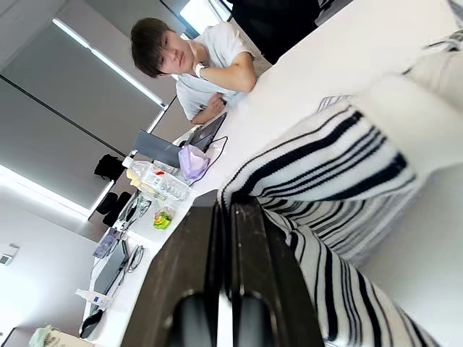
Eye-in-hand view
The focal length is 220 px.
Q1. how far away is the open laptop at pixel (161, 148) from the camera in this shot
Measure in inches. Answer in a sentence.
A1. From the viewpoint of this photo, the open laptop at pixel (161, 148) is 35.4in away.

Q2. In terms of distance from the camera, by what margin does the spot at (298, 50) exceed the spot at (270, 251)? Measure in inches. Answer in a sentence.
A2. Taking the spot at (270, 251) as the reference, the spot at (298, 50) is farther away by 24.5in.

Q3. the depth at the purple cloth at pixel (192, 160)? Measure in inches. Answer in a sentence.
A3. The purple cloth at pixel (192, 160) sits 29.3in from the camera.

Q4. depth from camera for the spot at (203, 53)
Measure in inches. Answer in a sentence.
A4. The estimated depth of the spot at (203, 53) from the camera is 36.8in.

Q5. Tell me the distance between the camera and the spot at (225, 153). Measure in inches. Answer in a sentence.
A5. The scene depth at the spot at (225, 153) is 27.0in.

